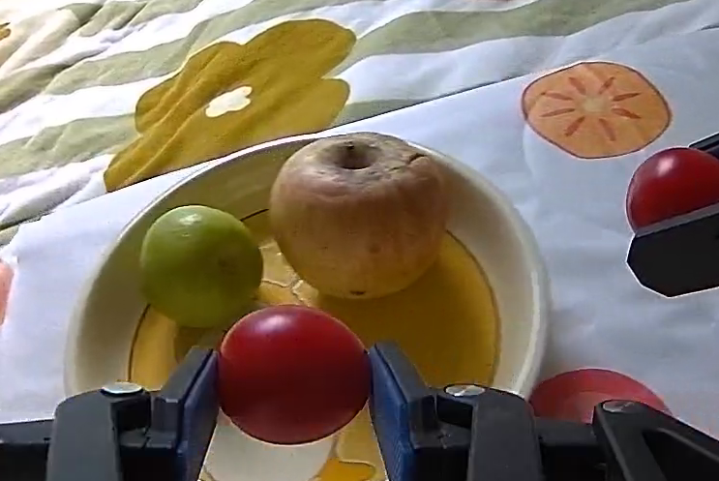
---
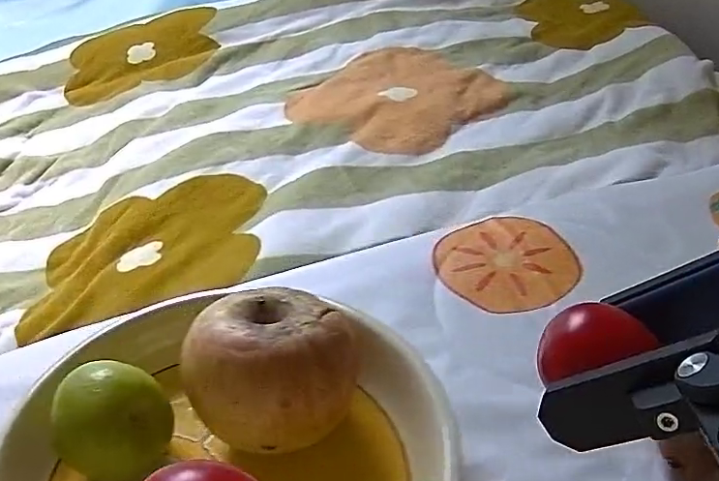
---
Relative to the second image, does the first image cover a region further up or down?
down
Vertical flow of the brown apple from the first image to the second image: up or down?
down
